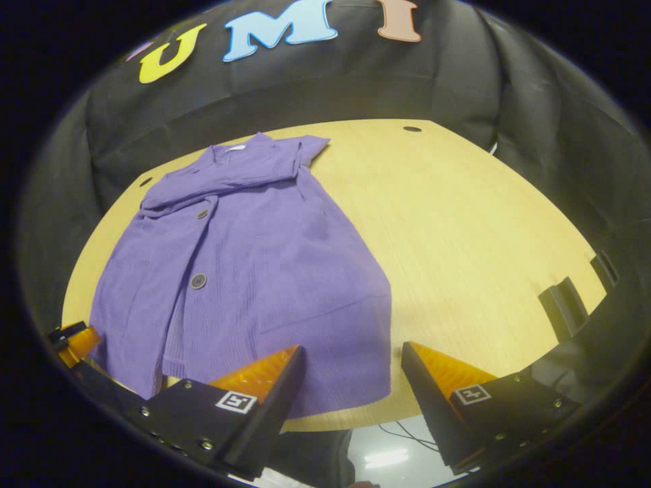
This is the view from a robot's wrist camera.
Point <399, 141> appears at a camera distance of 44.0 centimeters.
As the crow flies, the table at pixel <474, 238> to point <300, 88> is 66.4 centimeters.
In camera coordinates, the table at pixel <474, 238> has a depth of 21.5 centimeters.
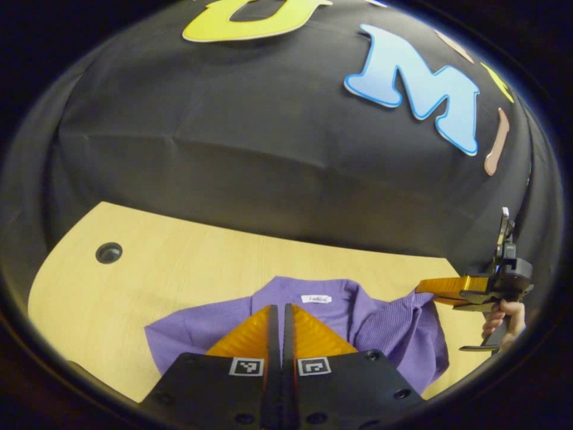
The wooden table at pixel <185, 263> appears at a camera distance of 28.1 centimeters.
As the crow flies, point <412, 175> to the wooden table at pixel <185, 263> is 50.2 centimeters.
In camera coordinates, point <312, 237> has a depth of 44.8 centimeters.
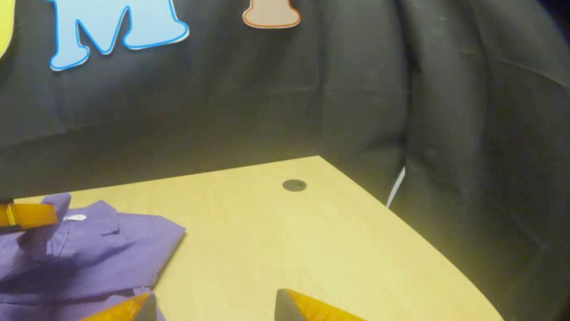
Point <348, 94> appears at a camera distance of 68.7 centimeters.
As the crow flies, the wooden tabletop at pixel <305, 243> to point <215, 162> is 36.9 centimeters.
In camera coordinates, point <388, 261> has a depth of 35.9 centimeters.
